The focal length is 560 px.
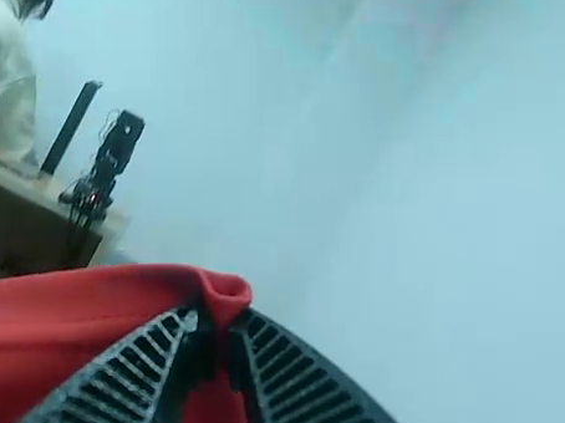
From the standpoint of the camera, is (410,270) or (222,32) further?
(222,32)

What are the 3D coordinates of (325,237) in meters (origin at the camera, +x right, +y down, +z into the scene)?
(0.099, 0.059, 1.309)

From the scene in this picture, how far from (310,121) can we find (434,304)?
2.621 ft

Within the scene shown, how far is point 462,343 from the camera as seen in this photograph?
79.2cm

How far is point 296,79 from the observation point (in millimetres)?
1598

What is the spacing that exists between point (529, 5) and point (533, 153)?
360 millimetres

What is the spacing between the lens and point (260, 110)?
159.3cm

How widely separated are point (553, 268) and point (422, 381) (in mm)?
240

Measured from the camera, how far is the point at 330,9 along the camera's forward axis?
1608 millimetres

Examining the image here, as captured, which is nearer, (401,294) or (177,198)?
(401,294)

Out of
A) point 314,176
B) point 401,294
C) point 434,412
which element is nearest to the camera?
point 434,412

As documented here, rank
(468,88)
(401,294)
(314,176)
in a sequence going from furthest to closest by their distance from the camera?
(314,176) → (468,88) → (401,294)

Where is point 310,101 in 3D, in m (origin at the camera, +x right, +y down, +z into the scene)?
(0.078, -0.308, 1.588)

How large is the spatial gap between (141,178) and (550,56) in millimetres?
1054

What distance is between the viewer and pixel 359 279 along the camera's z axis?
1.095m

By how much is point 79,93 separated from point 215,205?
0.504 meters

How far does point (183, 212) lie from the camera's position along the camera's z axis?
1.571 metres

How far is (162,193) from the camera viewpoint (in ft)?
5.171

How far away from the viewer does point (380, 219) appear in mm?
1136

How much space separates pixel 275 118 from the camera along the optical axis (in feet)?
5.212

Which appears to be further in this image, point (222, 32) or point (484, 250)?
point (222, 32)

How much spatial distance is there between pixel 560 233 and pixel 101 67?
1.279 meters

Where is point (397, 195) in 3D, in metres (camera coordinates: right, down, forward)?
(0.225, -0.030, 1.122)
